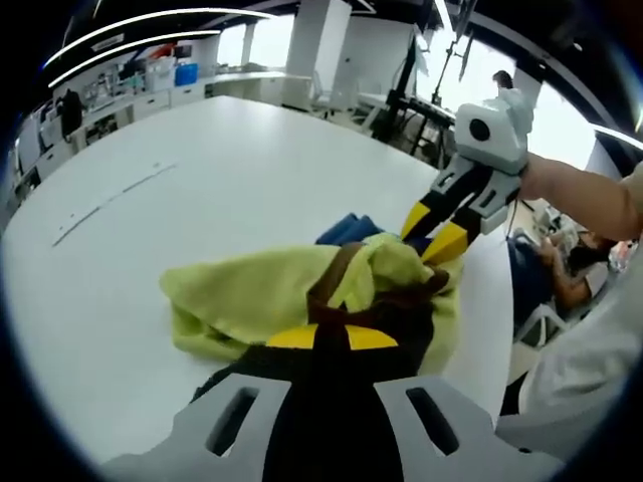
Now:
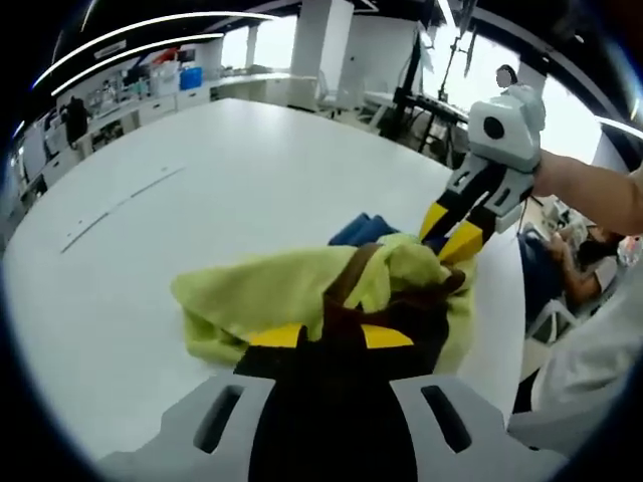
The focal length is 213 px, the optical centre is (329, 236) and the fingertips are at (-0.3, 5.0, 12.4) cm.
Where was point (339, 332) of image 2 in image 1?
[322, 332]
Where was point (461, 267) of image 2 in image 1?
[445, 267]
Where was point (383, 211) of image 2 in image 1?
[371, 211]
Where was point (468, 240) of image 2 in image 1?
[452, 241]
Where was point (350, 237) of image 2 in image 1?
[337, 237]
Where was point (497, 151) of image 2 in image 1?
[483, 152]
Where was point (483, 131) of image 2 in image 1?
[469, 132]
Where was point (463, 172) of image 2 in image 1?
[449, 173]
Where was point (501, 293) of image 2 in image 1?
[488, 295]
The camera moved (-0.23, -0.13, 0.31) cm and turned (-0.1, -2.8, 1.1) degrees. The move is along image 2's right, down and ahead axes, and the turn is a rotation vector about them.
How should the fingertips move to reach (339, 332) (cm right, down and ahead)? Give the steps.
In image 1: (322, 332)
Lens distortion: small
Corrected for the turn = (322, 332) rotated by (0.1, 2.8, -1.1) degrees = (334, 332)
Disparity in x = 334 − 339 = -5 px, too small to triangulate
Estimated depth ≈ 10.6 cm
Right of the camera ≈ 0.5 cm
Down from the camera ≈ 5.2 cm
From the fingertips = (right, down, depth) − fingertips = (0.5, 5.2, 10.6) − (-0.3, 5.0, 12.4) = (0.8, 0.2, -1.8) cm
Between the fingers? yes
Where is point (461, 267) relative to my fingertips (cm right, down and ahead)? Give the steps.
In image 1: (445, 267)
Lens distortion: too large to triangulate
Estimated depth ≈ 14.5 cm
Right of the camera ≈ 10.5 cm
Down from the camera ≈ 2.5 cm
From the fingertips = (right, down, depth) − fingertips = (10.5, 2.5, 14.5) − (-0.3, 5.0, 12.4) = (10.8, -2.5, 2.1) cm
Between the fingers? no
